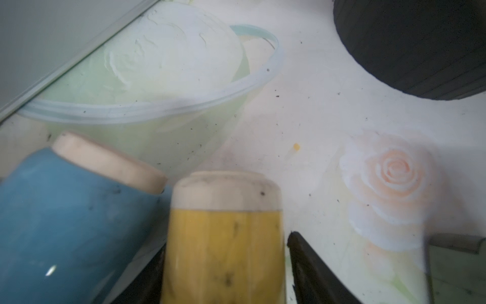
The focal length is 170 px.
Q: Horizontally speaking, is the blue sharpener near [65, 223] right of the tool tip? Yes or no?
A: no
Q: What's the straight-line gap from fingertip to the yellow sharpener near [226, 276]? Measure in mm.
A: I'd put it at 48 millimetres.
